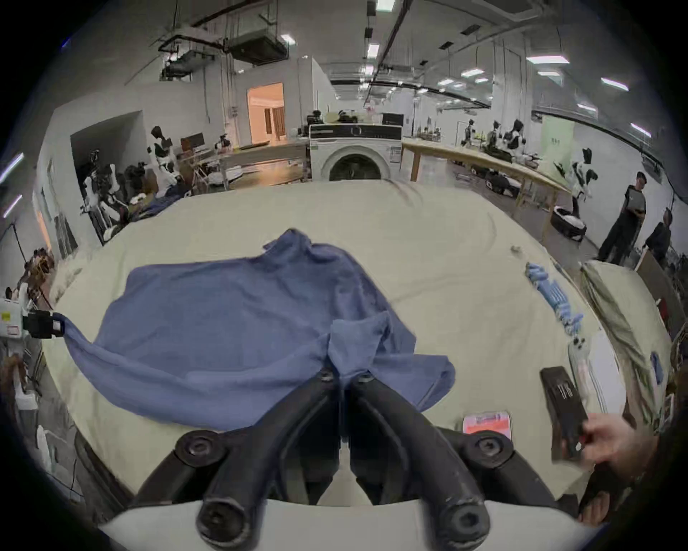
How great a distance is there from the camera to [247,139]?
476.5 cm

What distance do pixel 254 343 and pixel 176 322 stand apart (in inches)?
6.72

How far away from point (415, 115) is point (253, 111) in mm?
5243

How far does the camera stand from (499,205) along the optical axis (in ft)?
8.21

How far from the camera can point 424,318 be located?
0.976ft

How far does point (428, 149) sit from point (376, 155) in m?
0.34

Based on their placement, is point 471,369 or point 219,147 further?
point 219,147

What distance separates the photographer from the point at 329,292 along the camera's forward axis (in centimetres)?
32.1

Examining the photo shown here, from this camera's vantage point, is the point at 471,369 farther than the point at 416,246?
No

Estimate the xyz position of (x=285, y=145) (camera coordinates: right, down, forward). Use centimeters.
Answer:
(-41.0, -90.4, 119.9)

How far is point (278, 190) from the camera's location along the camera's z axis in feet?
2.68

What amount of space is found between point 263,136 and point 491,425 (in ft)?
23.93

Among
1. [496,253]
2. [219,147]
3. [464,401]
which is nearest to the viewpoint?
[464,401]

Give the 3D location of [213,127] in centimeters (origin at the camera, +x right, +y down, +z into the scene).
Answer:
(-361.5, -411.0, 387.6)

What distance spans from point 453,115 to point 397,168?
6.83 m

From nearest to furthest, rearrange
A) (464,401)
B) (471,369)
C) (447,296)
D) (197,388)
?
(197,388) → (464,401) → (471,369) → (447,296)

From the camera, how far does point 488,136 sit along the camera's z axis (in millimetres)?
3330

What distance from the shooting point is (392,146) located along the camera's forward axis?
1089mm

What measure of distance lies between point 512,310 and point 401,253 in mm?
259

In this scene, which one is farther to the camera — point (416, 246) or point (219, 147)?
point (219, 147)

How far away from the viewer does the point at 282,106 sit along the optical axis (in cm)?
439.1

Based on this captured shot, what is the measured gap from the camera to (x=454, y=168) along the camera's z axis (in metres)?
4.20

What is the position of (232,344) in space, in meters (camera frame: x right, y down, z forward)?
(-0.164, 0.100, 0.259)
